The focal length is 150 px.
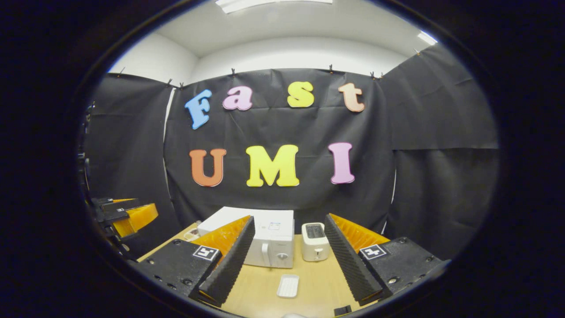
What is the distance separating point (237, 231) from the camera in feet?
0.349

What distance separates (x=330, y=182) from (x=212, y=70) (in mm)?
1511

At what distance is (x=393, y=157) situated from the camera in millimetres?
834

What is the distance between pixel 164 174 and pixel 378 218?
1666 mm

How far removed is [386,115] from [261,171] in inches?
42.66

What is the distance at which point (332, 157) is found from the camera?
0.907 meters

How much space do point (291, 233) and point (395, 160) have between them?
3.030 feet

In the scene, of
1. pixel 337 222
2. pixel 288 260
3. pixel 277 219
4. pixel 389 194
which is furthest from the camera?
pixel 389 194

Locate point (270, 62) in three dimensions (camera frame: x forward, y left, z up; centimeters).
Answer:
(94.1, 12.8, 100.5)

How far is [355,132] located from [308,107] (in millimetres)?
390

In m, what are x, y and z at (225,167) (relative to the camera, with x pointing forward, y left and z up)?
(0.940, 0.422, -0.043)

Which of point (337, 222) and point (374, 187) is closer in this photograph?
point (337, 222)

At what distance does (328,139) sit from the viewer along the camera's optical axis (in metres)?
0.917

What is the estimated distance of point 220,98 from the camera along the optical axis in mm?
960

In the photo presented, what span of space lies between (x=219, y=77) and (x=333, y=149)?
1181mm

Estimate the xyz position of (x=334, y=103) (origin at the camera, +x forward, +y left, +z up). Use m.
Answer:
(0.907, -0.360, 0.491)

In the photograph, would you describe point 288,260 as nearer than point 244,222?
No

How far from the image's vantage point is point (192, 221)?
2.750 feet

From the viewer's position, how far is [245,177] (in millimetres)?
966

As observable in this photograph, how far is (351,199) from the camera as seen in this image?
0.888 m

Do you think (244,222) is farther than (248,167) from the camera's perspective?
No

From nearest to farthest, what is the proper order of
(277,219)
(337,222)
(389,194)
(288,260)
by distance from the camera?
(337,222)
(288,260)
(277,219)
(389,194)

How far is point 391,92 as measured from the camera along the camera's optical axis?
0.727 metres
